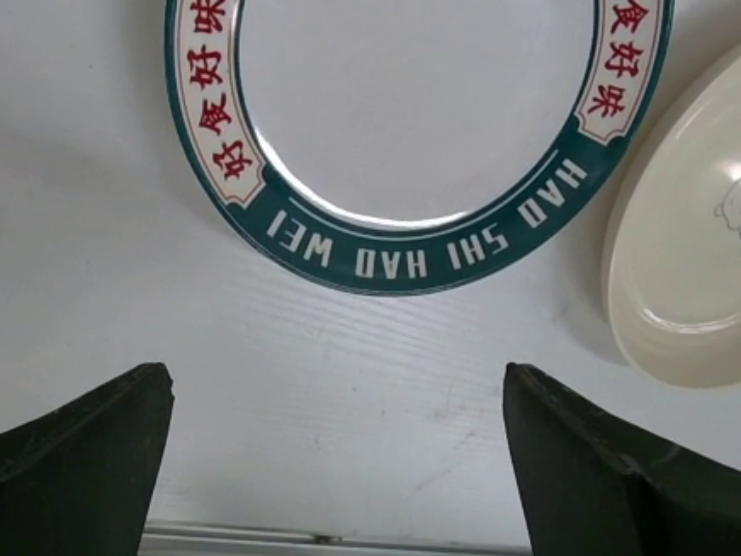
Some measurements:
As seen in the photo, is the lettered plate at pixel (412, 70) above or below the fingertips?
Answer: above
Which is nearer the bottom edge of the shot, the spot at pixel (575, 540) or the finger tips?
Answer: the spot at pixel (575, 540)
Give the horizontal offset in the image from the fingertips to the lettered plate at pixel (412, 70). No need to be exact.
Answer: right by 1 in
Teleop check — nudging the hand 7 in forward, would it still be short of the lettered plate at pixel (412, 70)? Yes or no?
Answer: no
